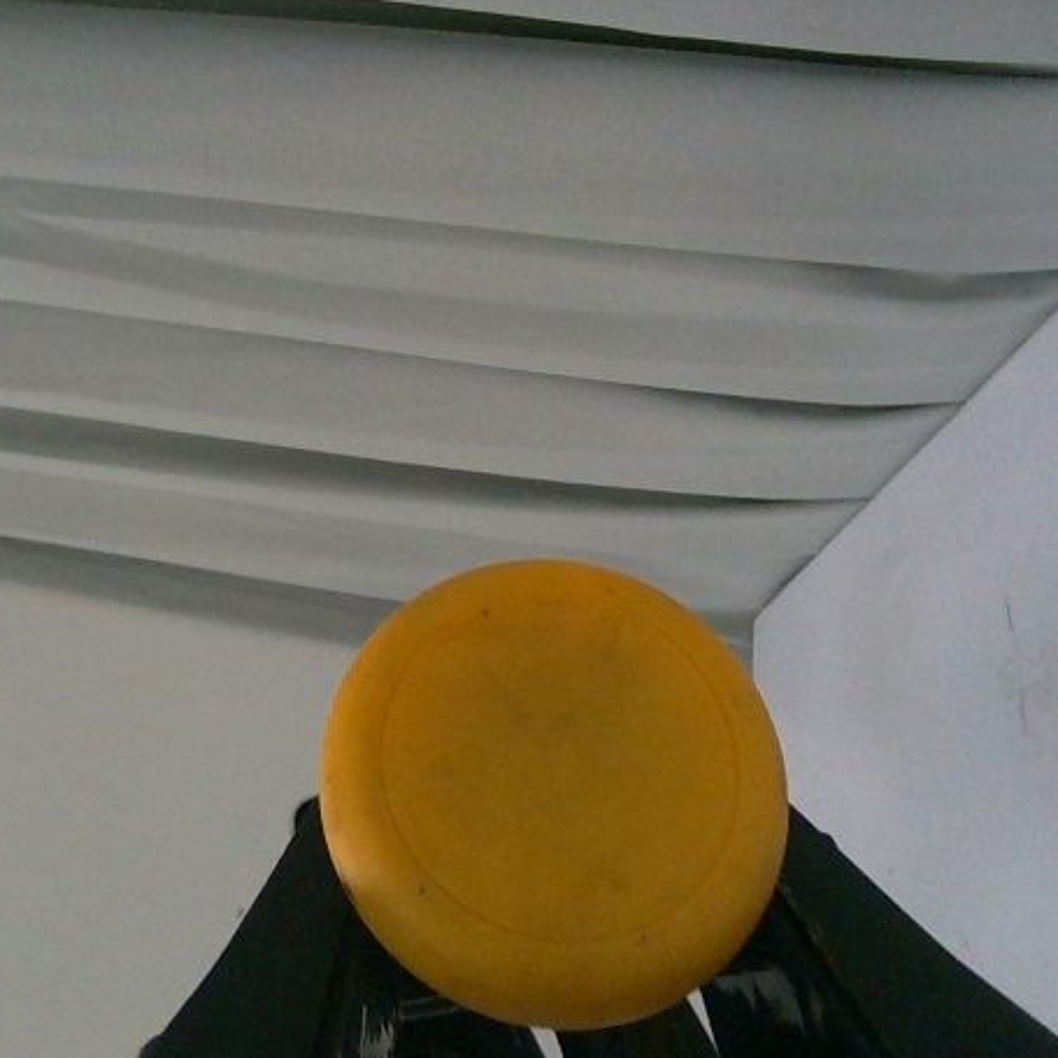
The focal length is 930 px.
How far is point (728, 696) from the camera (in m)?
0.071
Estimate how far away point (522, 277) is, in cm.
44.1
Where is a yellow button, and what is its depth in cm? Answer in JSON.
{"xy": [552, 791], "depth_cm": 6.7}
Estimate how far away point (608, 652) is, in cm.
7.2
